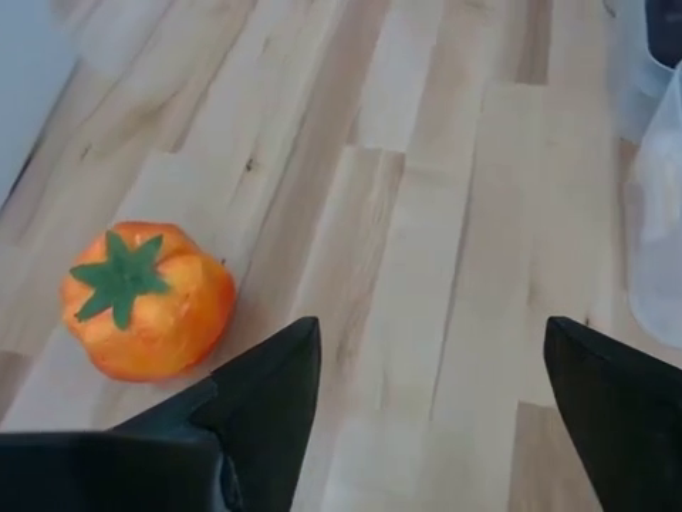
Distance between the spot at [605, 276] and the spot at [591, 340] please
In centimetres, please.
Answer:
19.7
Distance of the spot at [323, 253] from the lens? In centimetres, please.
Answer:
28.2
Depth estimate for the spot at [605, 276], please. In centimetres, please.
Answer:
25.2
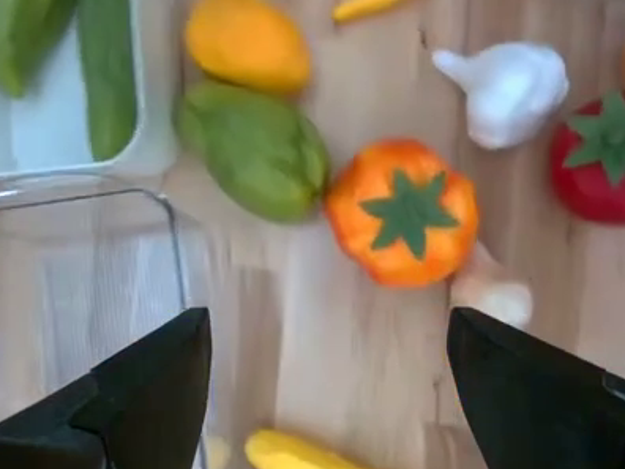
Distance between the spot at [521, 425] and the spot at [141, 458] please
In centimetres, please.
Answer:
5.7
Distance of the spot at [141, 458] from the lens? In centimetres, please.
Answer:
6.7
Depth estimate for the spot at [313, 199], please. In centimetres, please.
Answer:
28.1
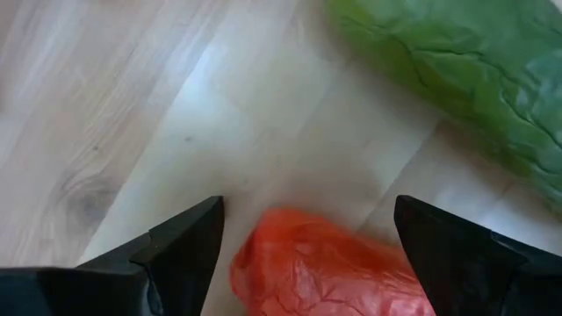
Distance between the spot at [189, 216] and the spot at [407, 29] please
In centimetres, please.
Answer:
8.0
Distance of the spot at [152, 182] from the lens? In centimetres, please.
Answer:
10.7
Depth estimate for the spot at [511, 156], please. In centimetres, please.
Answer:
8.1
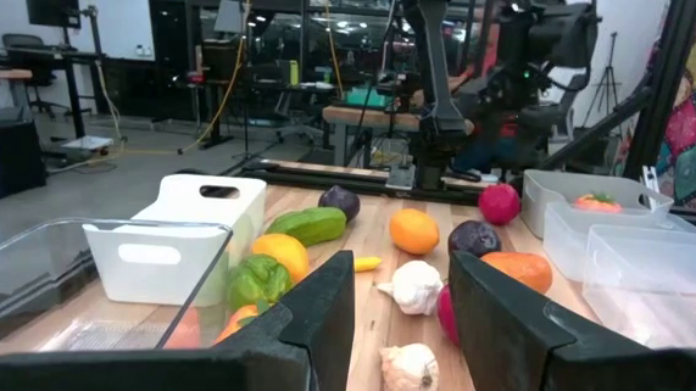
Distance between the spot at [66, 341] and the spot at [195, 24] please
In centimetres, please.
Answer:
438.1
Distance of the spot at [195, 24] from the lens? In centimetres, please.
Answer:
409.9
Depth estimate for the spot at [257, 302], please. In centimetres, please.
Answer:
33.2
